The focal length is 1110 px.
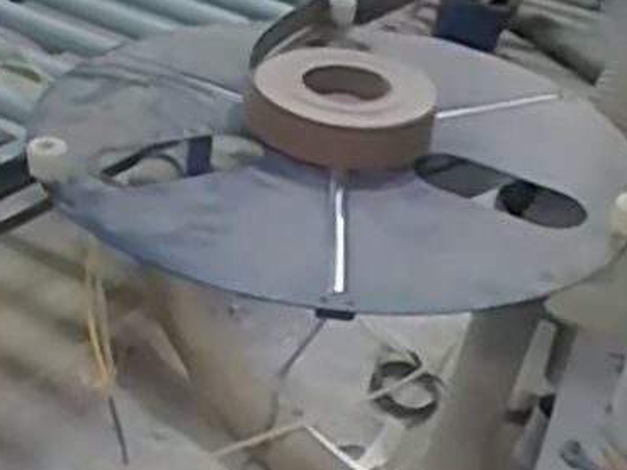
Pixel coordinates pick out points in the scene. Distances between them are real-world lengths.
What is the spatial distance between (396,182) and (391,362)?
1275mm

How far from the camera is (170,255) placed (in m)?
1.164

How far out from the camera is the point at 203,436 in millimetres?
2579

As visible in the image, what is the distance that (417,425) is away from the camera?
2.290 metres

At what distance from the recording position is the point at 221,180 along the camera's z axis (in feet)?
4.051

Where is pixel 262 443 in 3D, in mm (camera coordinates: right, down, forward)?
(-100, 409, 2163)

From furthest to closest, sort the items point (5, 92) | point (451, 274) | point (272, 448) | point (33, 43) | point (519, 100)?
point (33, 43) → point (5, 92) → point (272, 448) → point (519, 100) → point (451, 274)

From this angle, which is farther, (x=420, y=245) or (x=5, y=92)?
(x=5, y=92)

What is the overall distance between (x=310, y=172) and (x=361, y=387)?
1.307 m

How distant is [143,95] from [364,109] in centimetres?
30.7

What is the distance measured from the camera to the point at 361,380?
248.8 cm

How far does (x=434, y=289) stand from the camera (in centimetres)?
109.2

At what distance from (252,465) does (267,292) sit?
1.235m

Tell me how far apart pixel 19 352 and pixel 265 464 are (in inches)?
29.25

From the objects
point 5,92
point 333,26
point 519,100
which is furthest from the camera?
point 5,92

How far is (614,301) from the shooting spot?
5.340 feet

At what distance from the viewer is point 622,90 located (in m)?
1.533

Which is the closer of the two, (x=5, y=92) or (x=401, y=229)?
(x=401, y=229)

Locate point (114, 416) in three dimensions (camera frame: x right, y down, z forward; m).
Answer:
(-0.396, 0.362, 2.192)

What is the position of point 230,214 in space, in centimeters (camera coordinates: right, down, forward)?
(-8.9, -2.2, 117.7)

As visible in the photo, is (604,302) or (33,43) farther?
(33,43)

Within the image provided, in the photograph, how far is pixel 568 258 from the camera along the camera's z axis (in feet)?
3.755

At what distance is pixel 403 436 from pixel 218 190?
1179 mm
